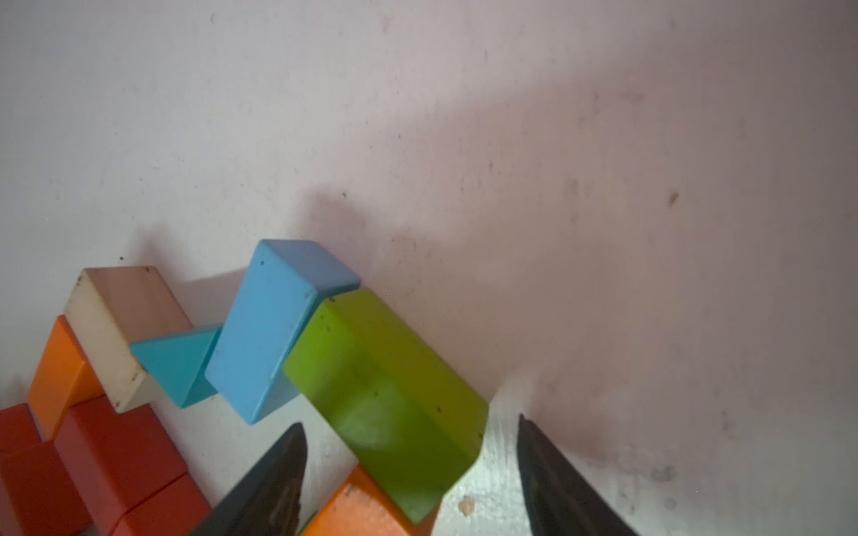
To line the gripper up with the teal wedge, it needs to move 95 millimetres left.
Measured left/right from the fingertips, the plain wood brick near (116, 325) sits 131 millimetres left.
The left/right gap between the gripper fingers and the light blue brick near (265, 325) measures 53 millimetres left.
Looking through the wrist camera, the vertical separation between the gripper's forward line and the light blue brick near (265, 325) is 25 millimetres up.
